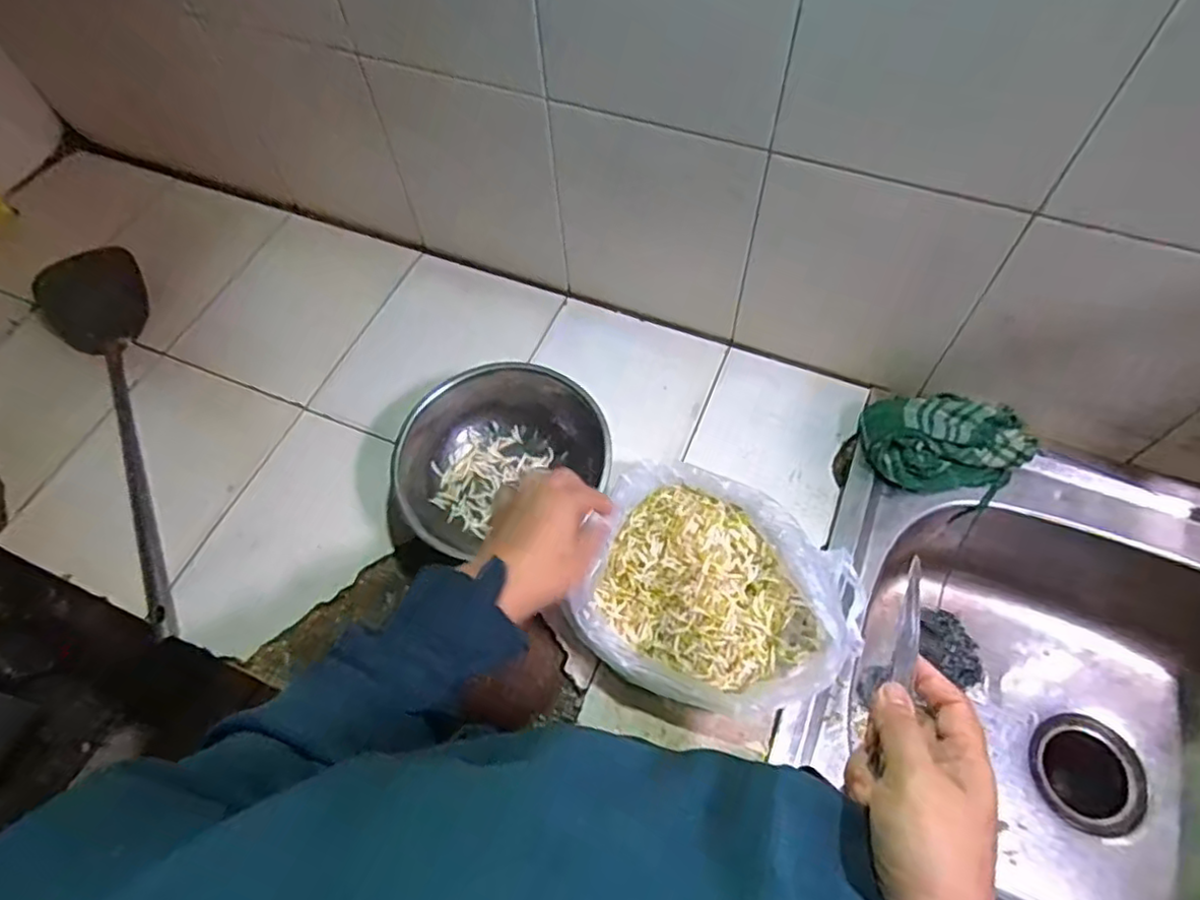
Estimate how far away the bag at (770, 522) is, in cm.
56.1
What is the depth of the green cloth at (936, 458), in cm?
63.3
